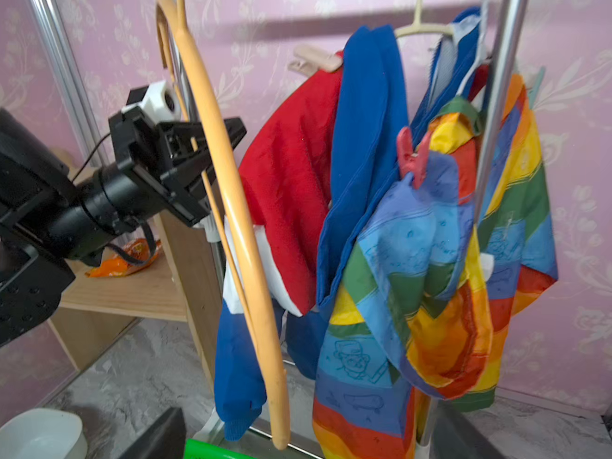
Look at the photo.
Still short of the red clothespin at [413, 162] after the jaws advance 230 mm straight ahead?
No
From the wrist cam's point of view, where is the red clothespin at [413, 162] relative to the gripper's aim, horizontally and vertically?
Approximately 81 mm to the right and 35 mm up.
